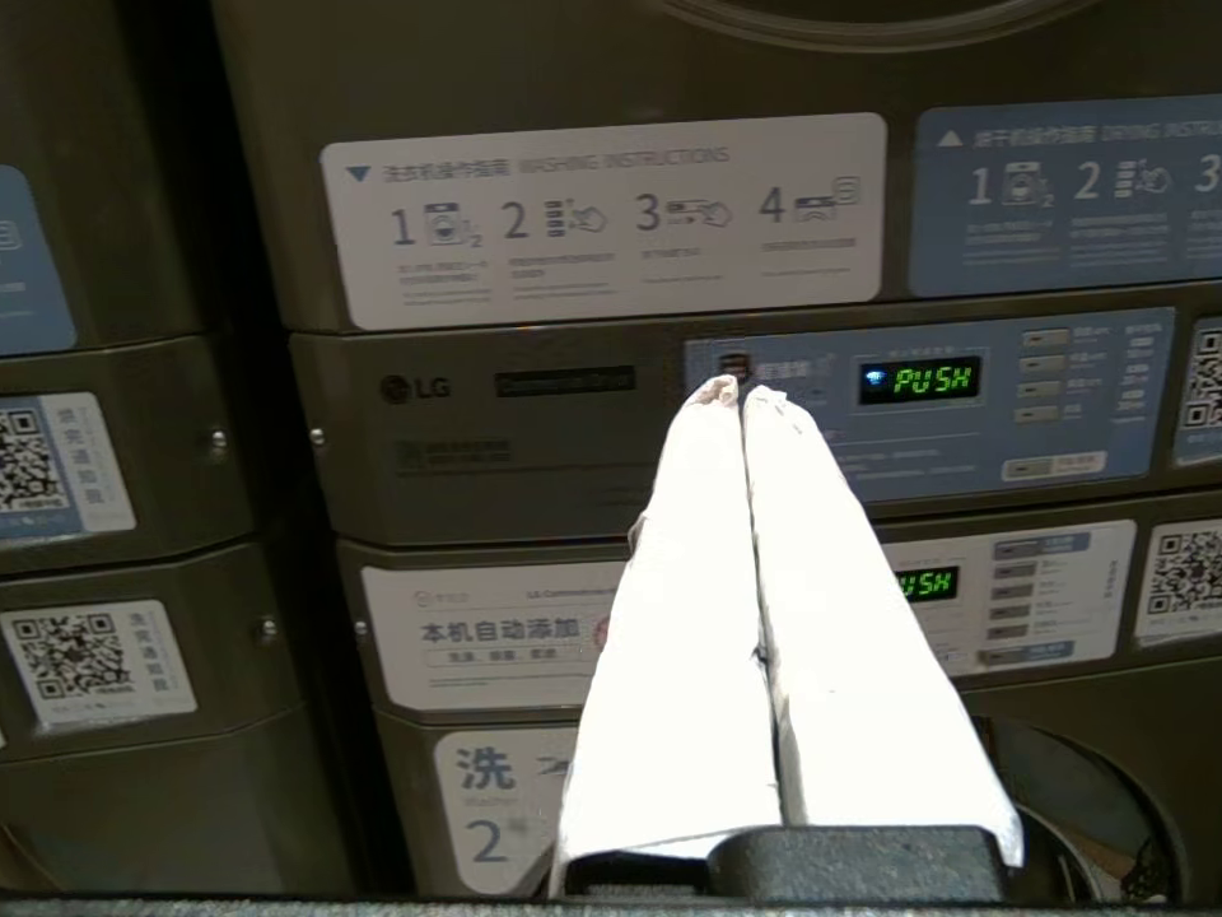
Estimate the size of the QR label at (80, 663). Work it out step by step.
Actual size ≈ 10.0 cm
Edge pixels: (19, 671), (180, 652)
Apparent size = sqrt((180 - 19)^2 + (671 - 652)^2) = 162 px
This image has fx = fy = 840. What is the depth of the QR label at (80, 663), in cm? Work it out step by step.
Distance = focal length * actual size / apparent size = 840 * 10.0 / 162 = 51.9 cm
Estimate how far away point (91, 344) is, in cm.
45.8
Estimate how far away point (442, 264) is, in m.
0.440
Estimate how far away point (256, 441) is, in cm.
52.2
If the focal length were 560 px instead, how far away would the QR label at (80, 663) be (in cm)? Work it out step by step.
Distance = focal length * actual size / apparent size = 560 * 10.0 / 162 = 34.6 cm
